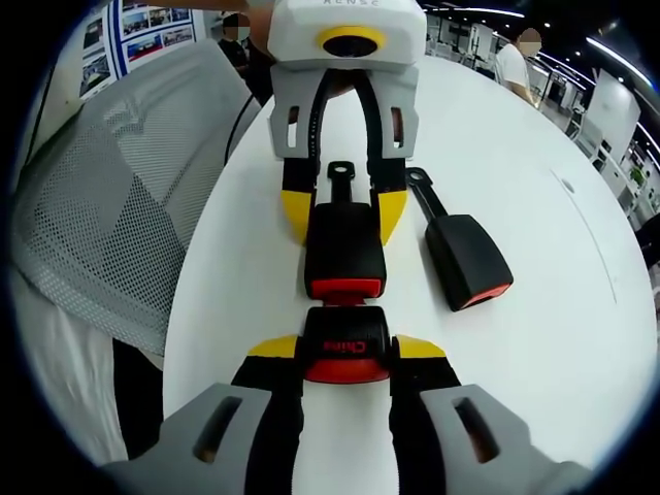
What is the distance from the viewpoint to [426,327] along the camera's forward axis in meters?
0.14

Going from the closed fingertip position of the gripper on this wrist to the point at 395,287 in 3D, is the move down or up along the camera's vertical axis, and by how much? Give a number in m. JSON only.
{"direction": "up", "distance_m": 0.031}

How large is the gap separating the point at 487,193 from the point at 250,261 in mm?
270

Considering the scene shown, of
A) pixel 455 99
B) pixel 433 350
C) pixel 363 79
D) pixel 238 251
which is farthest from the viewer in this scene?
pixel 455 99

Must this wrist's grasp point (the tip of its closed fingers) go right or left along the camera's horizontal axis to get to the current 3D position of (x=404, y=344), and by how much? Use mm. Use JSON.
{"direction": "right", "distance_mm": 30}

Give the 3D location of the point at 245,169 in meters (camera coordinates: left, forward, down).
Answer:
(0.108, 0.238, -0.092)

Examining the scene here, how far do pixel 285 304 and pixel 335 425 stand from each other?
3.66 inches

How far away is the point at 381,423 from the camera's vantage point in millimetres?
104

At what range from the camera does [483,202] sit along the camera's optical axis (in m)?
0.21

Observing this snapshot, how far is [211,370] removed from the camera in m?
0.12

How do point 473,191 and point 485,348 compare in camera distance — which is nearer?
point 485,348

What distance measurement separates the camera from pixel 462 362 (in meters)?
0.12

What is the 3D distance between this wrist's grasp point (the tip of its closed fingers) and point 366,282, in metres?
0.04

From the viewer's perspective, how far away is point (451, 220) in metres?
0.16

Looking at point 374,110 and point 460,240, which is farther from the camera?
point 460,240

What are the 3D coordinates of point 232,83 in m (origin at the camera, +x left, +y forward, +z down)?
(0.179, 0.270, -0.283)

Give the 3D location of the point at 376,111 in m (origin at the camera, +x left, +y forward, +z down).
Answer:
(-0.026, 0.117, -0.084)

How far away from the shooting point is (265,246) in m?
0.18

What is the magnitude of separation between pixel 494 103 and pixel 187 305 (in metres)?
0.78

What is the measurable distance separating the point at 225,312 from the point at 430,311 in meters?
0.15

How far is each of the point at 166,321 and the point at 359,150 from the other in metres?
0.28

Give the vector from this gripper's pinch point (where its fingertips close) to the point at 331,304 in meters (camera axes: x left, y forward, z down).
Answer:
(0.007, 0.010, -0.024)

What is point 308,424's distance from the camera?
10.4 cm

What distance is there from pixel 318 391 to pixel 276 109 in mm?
178

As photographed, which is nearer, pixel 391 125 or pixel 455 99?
pixel 391 125

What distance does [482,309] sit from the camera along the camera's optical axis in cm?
14.3

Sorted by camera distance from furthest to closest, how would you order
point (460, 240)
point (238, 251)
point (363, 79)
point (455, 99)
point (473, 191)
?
point (455, 99) > point (473, 191) > point (238, 251) > point (460, 240) > point (363, 79)
